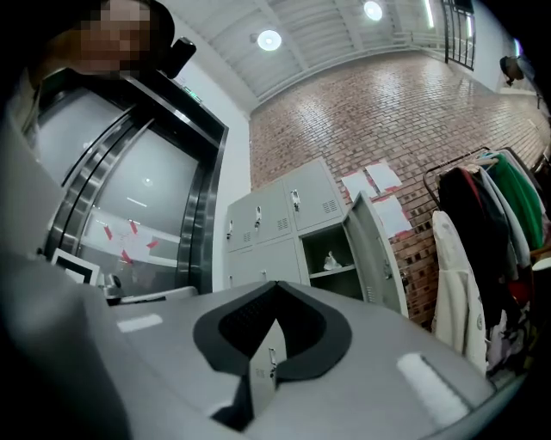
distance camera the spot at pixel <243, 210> 101.1 centimeters
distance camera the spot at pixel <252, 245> 83.6 centimeters
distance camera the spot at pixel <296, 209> 75.2 centimeters
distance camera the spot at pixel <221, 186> 122.7 centimeters
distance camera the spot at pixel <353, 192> 97.1 centimeters
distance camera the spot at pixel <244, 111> 274.1 centimeters
